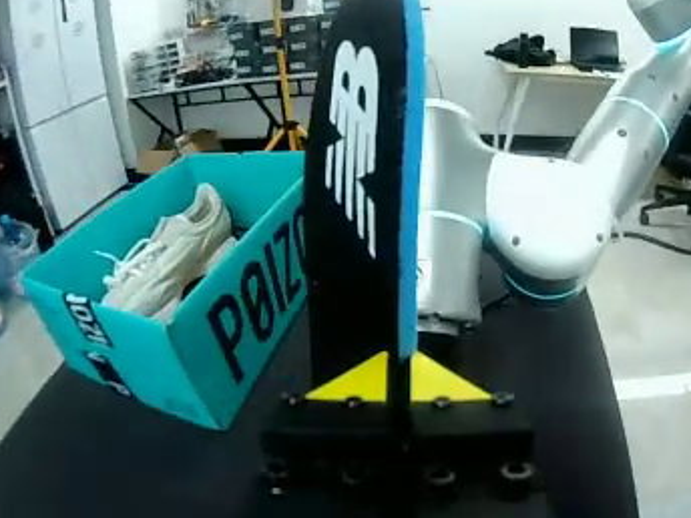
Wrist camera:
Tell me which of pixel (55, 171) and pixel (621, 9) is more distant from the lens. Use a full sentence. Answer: Of pixel (55, 171) and pixel (621, 9), the camera is farther from pixel (55, 171).
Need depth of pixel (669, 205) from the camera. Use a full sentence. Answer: From where the picture was taken, pixel (669, 205) is about 1.91 m away.
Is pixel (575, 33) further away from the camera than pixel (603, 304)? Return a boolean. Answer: True
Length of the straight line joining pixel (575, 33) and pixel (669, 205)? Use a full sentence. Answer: The real-world distance between pixel (575, 33) and pixel (669, 205) is approximately 1.26 m.
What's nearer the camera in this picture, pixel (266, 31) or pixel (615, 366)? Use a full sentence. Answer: Comparing pixel (266, 31) and pixel (615, 366), the smaller distance from the camera belongs to pixel (615, 366).
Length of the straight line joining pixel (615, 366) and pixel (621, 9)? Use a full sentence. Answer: Measured in 3D, the distance from pixel (615, 366) to pixel (621, 9) is 2.40 m.
